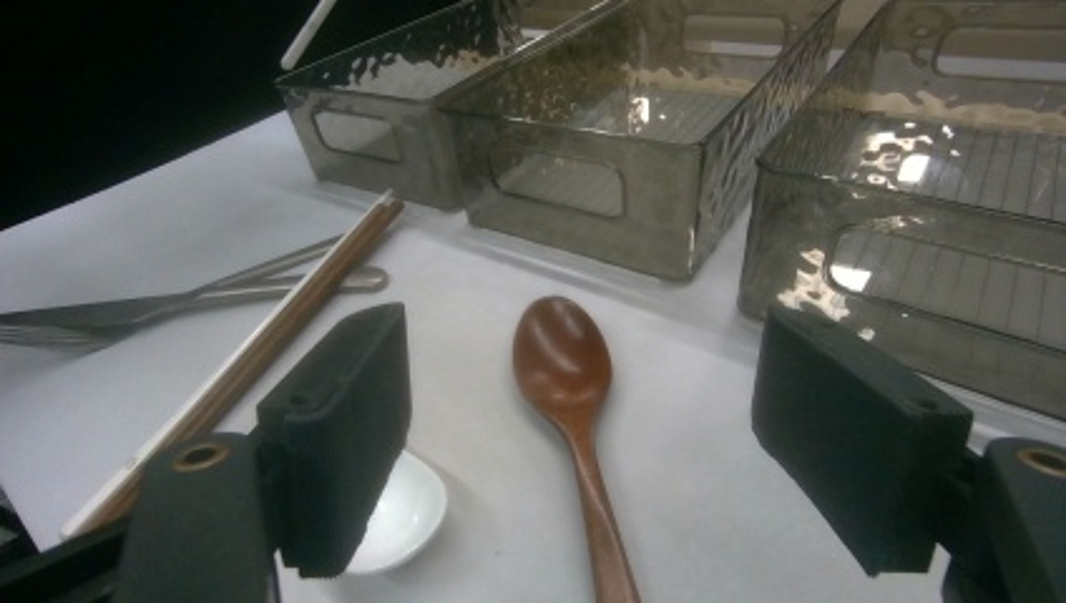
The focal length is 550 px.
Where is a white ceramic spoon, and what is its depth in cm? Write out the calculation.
Pixel: (393, 511)
Opposite edges: (382, 570), (430, 468)
Size in pixels = √((430 - 382)² + (570 - 468)²) = 113 px
True size ≈ 3.7 cm
Depth = focal length · true size / size in pixels = 550 · 3.7 / 113 = 18.0 cm
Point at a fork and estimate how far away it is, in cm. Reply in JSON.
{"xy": [137, 307], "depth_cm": 31.2}
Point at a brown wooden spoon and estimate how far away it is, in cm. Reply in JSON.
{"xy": [571, 405], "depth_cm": 21.4}
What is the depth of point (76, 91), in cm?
51.5
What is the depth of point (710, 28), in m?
0.436
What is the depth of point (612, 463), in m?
0.207
